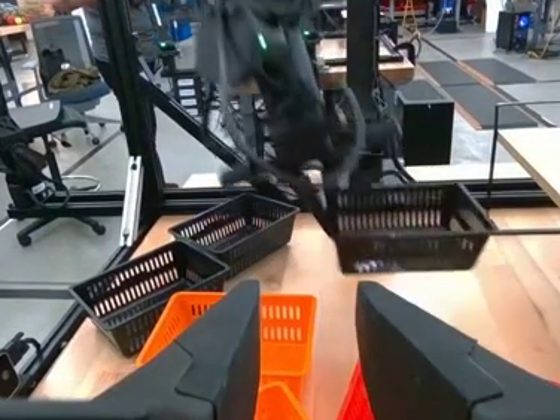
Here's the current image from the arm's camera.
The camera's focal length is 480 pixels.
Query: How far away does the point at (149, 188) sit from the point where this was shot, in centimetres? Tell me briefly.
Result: The camera is 81.2 cm from the point at (149, 188).
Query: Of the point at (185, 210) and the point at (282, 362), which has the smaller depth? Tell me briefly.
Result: Closer: the point at (282, 362)
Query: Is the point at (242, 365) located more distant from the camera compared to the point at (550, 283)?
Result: no
